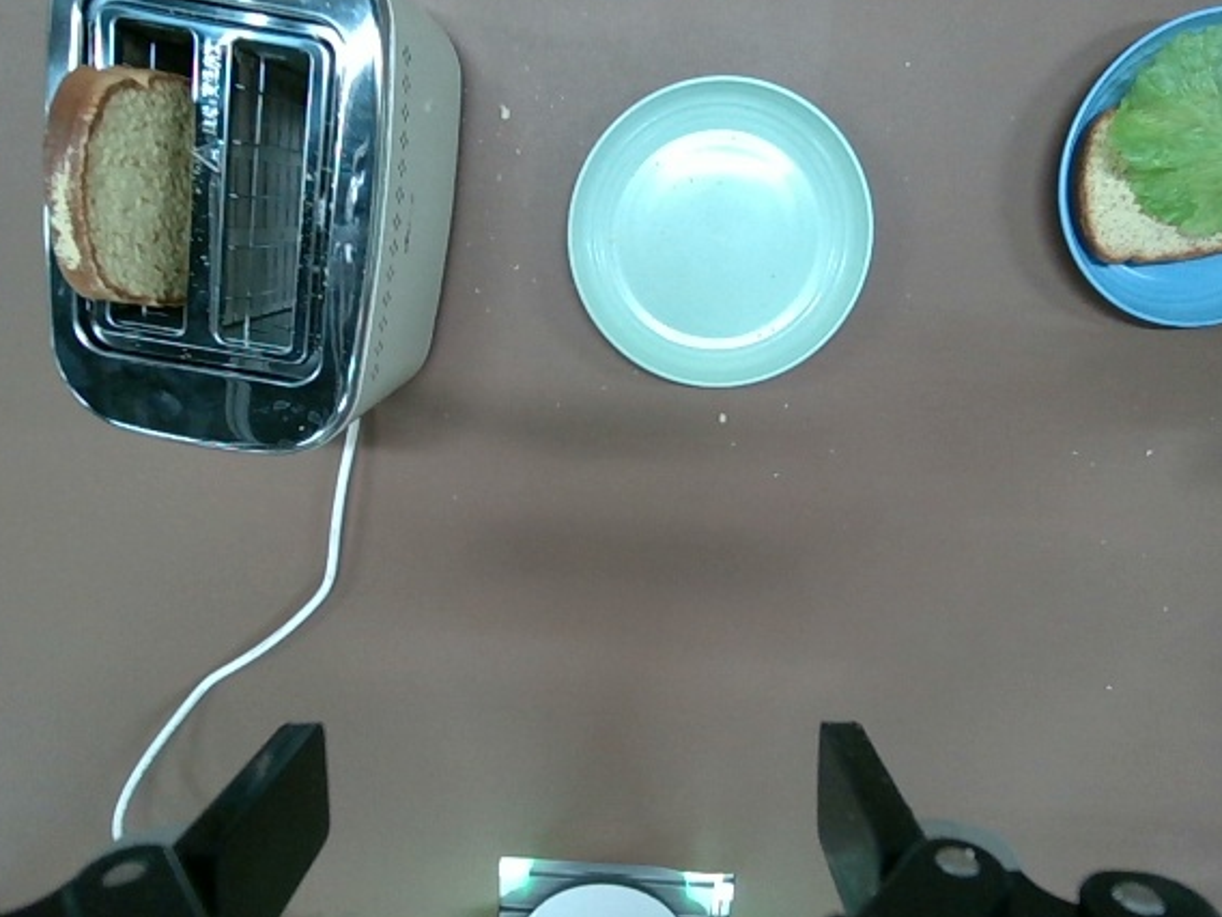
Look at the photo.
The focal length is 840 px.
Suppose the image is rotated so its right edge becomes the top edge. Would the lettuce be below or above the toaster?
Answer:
above
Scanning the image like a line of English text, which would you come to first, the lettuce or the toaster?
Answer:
the toaster
